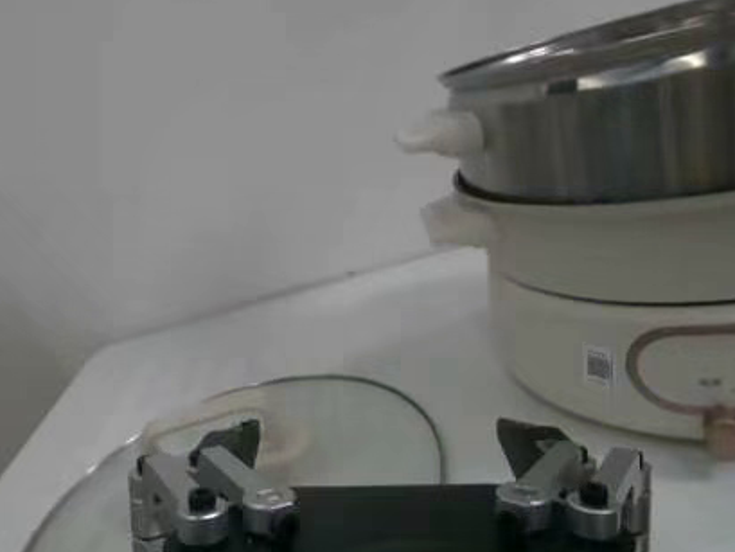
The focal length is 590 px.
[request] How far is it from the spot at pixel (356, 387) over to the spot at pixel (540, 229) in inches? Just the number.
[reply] 8.6
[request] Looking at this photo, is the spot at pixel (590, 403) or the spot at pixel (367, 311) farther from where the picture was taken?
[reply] spot at pixel (367, 311)
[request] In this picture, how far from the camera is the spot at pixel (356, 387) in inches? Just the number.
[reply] 18.9
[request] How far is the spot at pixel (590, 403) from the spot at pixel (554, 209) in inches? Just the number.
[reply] 4.8
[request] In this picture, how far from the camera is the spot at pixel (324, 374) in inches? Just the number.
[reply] 20.0
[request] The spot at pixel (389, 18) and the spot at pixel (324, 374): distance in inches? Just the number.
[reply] 15.9
